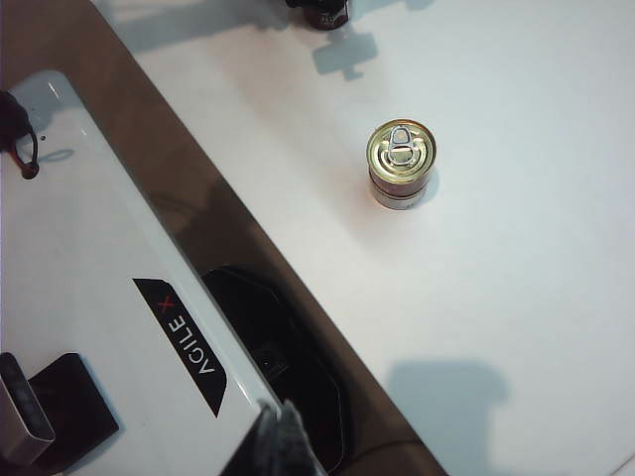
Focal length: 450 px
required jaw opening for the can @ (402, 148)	0.050 m
